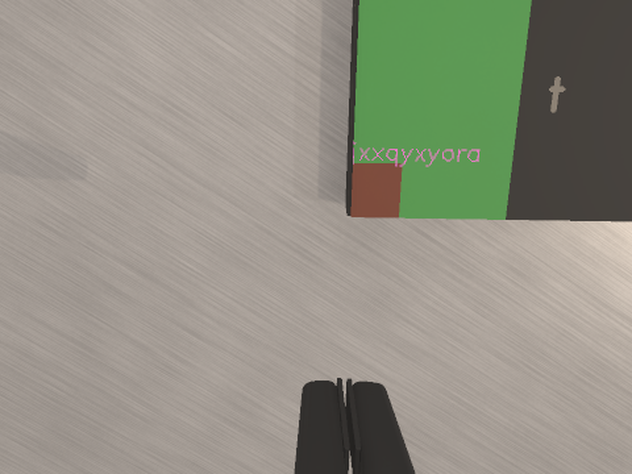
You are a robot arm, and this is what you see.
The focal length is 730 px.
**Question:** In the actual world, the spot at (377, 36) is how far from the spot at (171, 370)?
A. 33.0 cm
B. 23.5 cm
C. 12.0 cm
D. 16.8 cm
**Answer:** C.

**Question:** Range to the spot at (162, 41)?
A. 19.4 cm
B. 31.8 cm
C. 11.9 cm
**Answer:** A.

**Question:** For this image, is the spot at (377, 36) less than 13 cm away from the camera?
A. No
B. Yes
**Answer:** A.

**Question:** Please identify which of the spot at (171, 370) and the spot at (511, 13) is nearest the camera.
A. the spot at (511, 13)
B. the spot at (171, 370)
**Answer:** A.

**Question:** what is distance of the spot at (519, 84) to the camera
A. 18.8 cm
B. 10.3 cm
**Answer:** A.

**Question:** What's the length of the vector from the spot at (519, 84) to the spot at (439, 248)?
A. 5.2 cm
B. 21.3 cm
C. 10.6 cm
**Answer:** A.

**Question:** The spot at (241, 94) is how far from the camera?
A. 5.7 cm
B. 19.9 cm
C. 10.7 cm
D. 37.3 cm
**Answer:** B.

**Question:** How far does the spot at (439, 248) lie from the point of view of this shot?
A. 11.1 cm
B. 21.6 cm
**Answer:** B.

